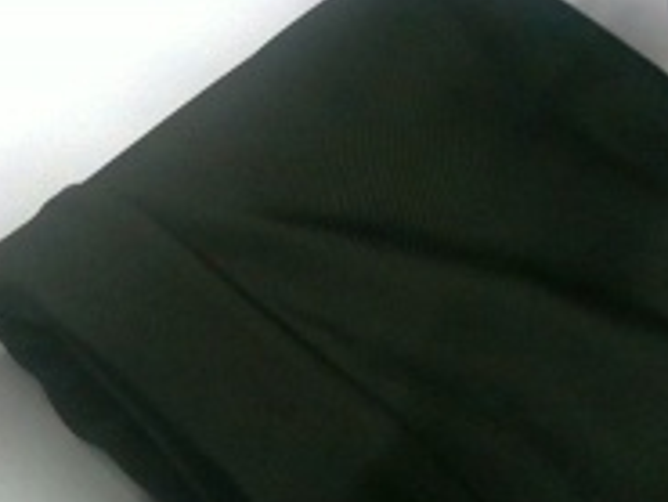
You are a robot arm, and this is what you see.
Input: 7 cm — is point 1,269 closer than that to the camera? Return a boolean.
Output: False
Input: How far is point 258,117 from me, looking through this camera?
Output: 17.6 cm.
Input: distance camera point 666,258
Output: 20.6 cm.
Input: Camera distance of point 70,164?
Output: 17.5 cm.
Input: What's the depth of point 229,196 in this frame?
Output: 16.0 cm.
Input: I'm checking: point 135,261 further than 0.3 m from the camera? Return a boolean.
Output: False
